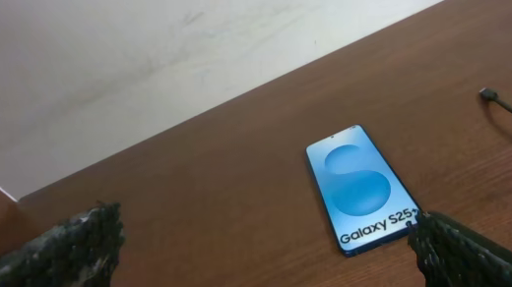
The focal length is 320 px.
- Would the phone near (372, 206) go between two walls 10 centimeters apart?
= yes
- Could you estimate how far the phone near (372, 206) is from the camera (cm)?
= 29.3
